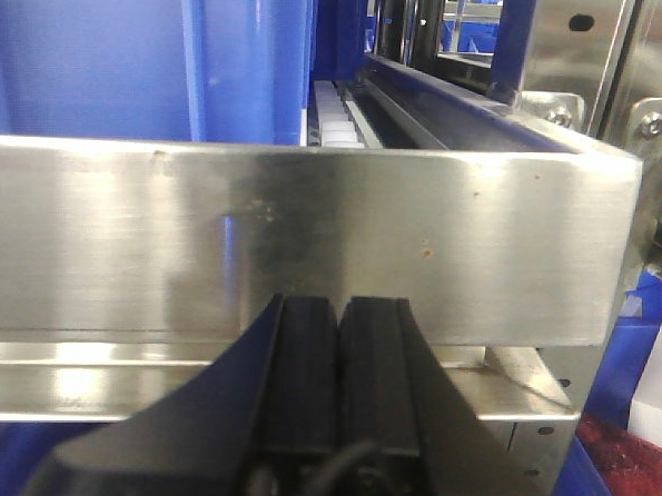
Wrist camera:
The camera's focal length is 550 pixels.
Locate the steel shelf lip and estimate the distance from the camera (cm). It may not be in the frame, in which case answer 'skip'.
318,236, 18.2 cm
distance camera point 198,410
[cm] Digits only.
7.6
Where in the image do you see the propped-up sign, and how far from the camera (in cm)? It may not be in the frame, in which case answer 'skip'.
skip
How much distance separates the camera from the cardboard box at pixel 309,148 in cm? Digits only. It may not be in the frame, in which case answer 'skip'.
skip
